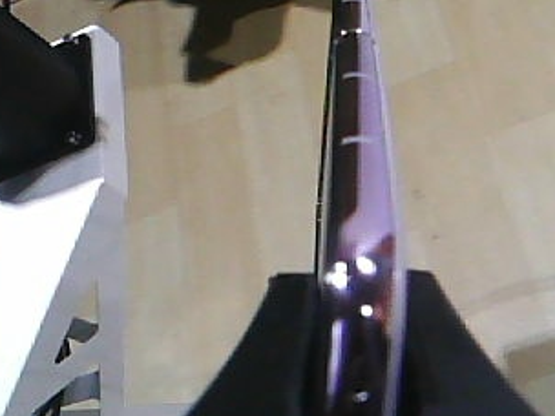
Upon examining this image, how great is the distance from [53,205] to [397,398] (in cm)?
46.0

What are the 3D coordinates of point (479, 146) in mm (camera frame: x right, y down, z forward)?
(284, -85, 1256)

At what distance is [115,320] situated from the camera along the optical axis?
22.52 inches

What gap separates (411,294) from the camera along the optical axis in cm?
10.9

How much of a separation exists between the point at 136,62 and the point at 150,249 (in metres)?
0.368

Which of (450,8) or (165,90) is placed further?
(165,90)

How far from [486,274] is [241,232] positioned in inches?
15.29

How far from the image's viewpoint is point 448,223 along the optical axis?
1.236m

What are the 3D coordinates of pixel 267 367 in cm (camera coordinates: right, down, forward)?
(-0.1, 1.6, 9.3)

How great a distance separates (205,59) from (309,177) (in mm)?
329

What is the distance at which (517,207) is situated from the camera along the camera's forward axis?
119.9 cm

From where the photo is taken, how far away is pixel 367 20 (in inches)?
6.49

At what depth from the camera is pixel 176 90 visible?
5.133ft

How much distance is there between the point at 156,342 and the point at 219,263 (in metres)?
0.145

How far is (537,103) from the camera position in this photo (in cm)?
124.4

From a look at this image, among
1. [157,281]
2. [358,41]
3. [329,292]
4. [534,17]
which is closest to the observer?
[329,292]

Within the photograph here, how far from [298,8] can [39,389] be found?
1098 mm

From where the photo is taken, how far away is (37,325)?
0.512 m

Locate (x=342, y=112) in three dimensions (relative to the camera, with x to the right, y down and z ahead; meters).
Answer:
(0.010, -0.014, 0.132)

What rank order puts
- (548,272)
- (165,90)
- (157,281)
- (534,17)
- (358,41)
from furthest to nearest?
(165,90)
(157,281)
(534,17)
(548,272)
(358,41)

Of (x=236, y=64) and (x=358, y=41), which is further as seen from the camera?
(x=236, y=64)

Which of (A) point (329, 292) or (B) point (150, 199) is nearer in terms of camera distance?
(A) point (329, 292)

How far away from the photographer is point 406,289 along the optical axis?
0.110 m
